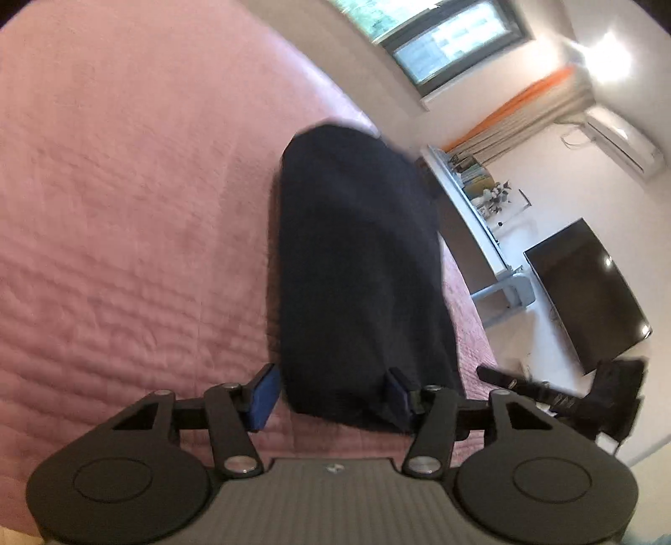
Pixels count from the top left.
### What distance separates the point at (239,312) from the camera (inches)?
7.1 in

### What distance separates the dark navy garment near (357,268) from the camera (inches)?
7.5 in

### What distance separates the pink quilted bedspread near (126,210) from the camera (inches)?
5.6 in

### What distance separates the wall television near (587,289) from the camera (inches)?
63.9 in

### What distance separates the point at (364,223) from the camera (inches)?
7.9 in

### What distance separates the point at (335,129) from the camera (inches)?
9.6 in

